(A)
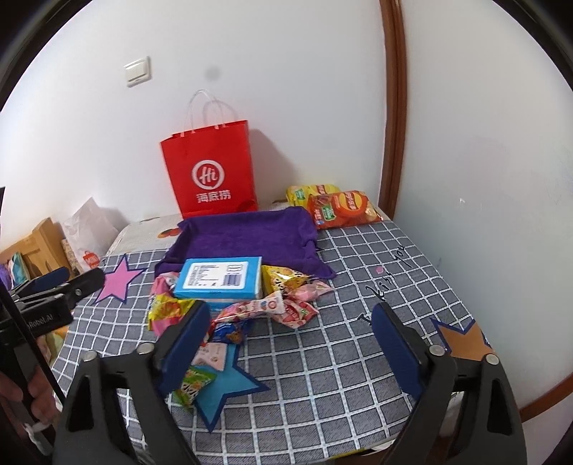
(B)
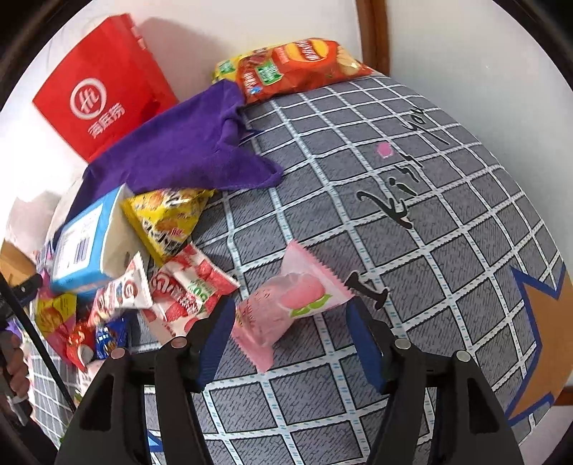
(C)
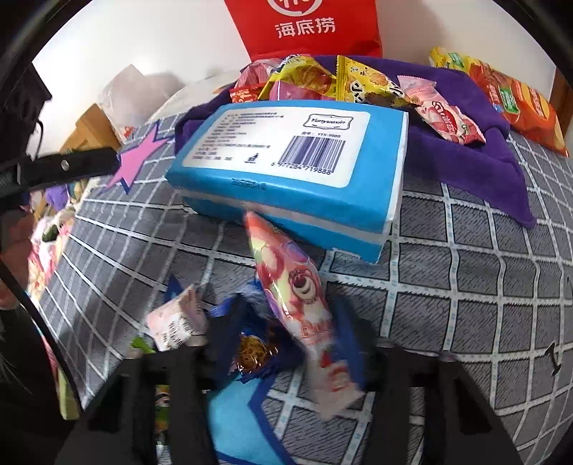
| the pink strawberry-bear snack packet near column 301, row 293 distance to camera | 10.7 cm. |
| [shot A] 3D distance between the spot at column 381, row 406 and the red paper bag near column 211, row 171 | 61.2 cm. |
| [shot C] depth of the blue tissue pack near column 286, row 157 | 10.8 cm. |
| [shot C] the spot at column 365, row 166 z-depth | 9.5 cm. |
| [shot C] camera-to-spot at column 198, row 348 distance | 6.9 cm. |
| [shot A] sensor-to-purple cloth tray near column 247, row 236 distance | 56.0 cm. |
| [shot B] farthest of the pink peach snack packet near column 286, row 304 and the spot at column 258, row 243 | The spot at column 258, row 243. |
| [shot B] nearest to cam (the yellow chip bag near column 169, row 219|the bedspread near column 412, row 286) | The bedspread. |
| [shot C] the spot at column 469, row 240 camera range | 12.0 cm. |
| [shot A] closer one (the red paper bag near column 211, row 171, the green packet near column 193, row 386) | The green packet. |
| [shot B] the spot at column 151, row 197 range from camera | 14.7 cm. |
